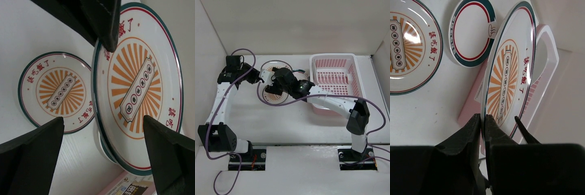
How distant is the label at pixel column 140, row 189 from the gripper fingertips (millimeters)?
255
